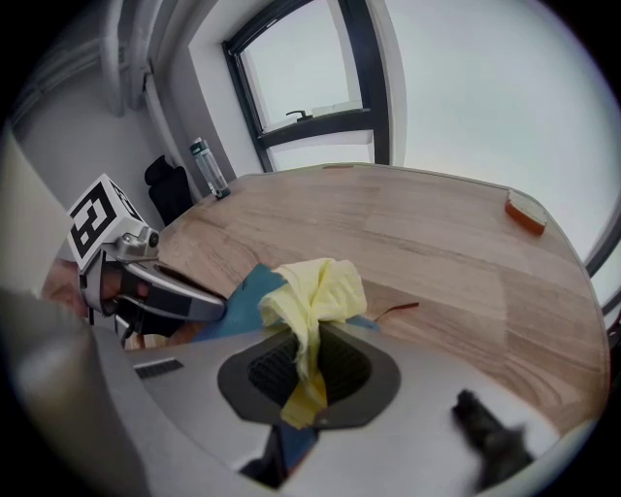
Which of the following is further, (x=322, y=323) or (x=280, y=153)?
(x=280, y=153)

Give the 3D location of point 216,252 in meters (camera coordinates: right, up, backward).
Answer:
(-0.183, -0.010, -0.250)

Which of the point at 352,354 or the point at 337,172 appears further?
the point at 337,172

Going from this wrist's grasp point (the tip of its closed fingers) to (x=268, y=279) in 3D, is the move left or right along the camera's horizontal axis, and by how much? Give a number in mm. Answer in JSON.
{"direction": "left", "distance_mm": 43}

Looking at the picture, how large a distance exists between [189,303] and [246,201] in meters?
0.38

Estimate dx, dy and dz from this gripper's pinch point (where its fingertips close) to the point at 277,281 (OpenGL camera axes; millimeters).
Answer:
(-32, 17, -48)

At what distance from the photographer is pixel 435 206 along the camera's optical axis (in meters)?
0.21

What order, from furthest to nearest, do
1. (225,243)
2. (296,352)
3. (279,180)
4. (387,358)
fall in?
1. (279,180)
2. (225,243)
3. (296,352)
4. (387,358)

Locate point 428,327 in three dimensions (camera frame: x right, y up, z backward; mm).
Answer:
(97, -68, -96)

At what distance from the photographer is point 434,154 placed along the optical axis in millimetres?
518

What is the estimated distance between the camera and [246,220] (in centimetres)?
31.5

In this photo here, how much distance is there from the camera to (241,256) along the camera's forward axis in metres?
0.22

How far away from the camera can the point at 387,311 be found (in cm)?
11.7

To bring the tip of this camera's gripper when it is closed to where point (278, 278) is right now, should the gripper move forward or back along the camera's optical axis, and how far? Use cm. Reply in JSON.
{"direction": "forward", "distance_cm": 5.0}

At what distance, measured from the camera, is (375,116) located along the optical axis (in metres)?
0.51

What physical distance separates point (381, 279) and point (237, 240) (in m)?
0.25

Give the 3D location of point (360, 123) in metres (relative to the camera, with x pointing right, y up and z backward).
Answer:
(0.237, 0.620, -0.586)

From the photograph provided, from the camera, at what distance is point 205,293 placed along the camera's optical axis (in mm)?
129

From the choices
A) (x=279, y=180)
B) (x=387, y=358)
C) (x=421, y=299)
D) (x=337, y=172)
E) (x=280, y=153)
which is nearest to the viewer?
(x=387, y=358)

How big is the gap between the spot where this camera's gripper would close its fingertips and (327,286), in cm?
2.9

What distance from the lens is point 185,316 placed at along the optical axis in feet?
0.34

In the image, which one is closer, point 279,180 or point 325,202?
point 325,202

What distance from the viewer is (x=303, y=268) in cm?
11.6

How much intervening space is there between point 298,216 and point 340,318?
0.676ft

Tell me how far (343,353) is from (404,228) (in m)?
0.18

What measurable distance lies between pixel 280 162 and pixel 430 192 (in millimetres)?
1116

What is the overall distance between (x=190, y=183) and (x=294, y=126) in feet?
3.72
